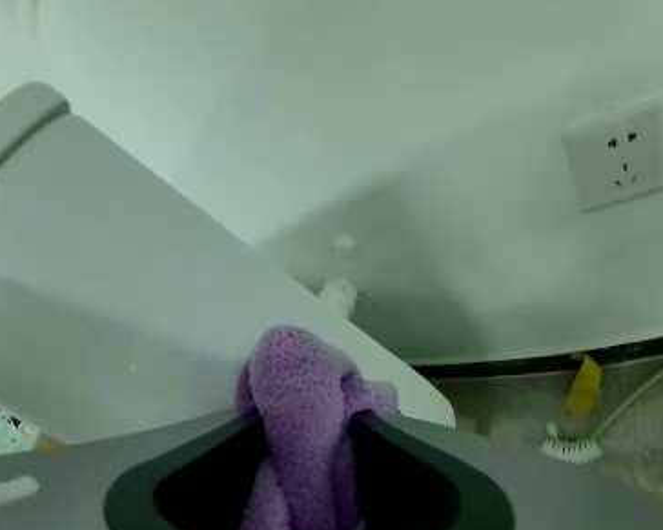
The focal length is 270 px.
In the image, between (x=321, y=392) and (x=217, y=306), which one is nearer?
(x=321, y=392)

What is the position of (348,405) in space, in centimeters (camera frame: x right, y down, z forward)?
(0.7, 5.0, 9.2)

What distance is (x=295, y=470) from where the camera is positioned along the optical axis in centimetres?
7.7

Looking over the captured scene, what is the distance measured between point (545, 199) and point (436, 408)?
21.9cm

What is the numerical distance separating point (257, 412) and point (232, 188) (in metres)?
0.272

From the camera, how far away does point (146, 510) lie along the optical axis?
0.033 metres

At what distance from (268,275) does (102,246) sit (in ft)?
0.259

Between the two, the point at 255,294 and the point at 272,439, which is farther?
the point at 255,294

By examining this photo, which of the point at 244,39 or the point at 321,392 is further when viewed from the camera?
the point at 244,39

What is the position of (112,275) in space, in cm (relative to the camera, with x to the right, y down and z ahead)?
(-8.2, 0.3, 8.6)

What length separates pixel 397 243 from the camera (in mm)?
308

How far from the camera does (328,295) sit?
387mm

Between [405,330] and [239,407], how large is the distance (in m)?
0.422

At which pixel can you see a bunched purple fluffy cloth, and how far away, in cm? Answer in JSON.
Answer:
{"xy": [285, 405], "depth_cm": 8.3}

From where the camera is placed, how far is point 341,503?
0.255 feet

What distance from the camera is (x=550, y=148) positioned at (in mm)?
177

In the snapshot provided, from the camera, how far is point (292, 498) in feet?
0.243

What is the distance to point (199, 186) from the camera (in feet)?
1.022
